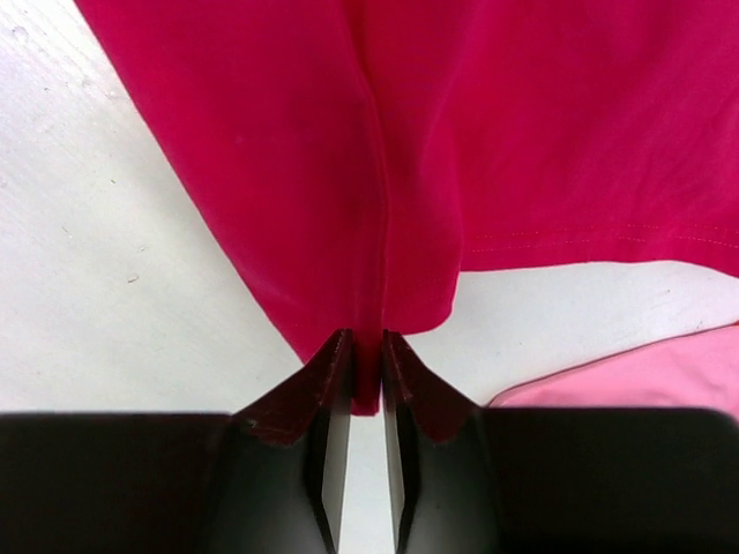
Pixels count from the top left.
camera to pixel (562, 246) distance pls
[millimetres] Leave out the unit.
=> 212
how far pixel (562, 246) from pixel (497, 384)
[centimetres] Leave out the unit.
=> 10.5
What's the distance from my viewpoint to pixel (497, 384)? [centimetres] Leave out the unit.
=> 27.8
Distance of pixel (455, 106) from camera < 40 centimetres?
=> yes
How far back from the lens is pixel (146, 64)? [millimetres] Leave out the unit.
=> 130
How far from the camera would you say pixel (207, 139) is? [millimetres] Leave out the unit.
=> 146
